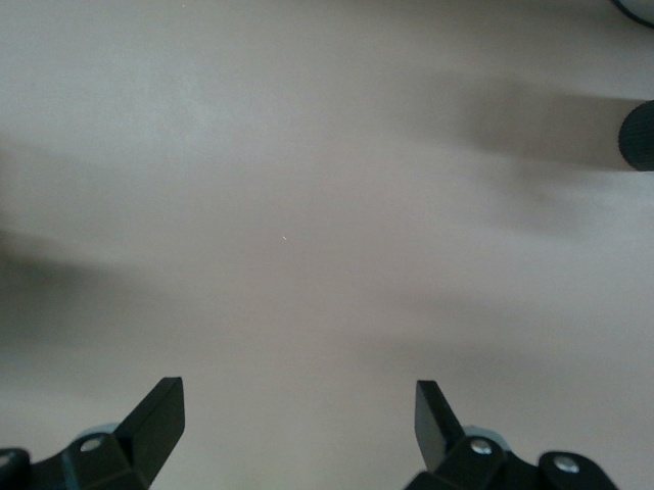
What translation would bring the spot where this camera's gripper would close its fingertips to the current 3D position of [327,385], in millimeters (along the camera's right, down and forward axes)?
(8, 151, 436)

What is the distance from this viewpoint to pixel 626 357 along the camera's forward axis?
0.59m

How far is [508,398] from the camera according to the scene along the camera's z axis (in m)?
0.60

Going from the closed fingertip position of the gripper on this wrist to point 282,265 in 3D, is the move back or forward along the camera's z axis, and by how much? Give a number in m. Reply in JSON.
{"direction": "forward", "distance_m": 0.408}

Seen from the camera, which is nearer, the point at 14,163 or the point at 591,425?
the point at 14,163

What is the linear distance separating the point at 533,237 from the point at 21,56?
750 mm

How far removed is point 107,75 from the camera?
0.53 m

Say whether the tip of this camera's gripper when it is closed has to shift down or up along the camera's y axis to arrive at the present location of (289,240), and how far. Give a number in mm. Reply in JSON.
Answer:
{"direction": "up", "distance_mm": 69}

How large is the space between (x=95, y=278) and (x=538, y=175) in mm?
653

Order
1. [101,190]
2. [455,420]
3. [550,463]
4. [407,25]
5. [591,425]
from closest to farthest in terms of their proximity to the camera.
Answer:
1. [550,463]
2. [455,420]
3. [407,25]
4. [101,190]
5. [591,425]

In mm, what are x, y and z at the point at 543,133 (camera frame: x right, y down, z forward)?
(295, -157, 542)

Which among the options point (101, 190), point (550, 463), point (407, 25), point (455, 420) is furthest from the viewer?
point (101, 190)

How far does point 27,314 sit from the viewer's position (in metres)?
0.58

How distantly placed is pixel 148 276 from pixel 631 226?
0.70 meters

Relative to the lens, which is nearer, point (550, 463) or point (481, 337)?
point (550, 463)

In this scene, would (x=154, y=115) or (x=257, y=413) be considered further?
(x=257, y=413)

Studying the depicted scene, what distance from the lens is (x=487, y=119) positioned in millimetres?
540

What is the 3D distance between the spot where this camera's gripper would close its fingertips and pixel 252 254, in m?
0.42

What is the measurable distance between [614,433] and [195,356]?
65.6 centimetres

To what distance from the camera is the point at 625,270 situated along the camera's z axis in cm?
57.0

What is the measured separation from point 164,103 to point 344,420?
0.53m

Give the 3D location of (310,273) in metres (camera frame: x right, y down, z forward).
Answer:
(-0.028, 0.038, 0.573)

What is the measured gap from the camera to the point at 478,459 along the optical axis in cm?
10.0

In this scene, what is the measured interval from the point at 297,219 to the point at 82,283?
33.2cm

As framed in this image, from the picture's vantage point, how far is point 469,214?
56.0 cm

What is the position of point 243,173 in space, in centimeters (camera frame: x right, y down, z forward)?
(-12.0, -10.3, 55.2)

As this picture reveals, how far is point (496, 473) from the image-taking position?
0.10 m
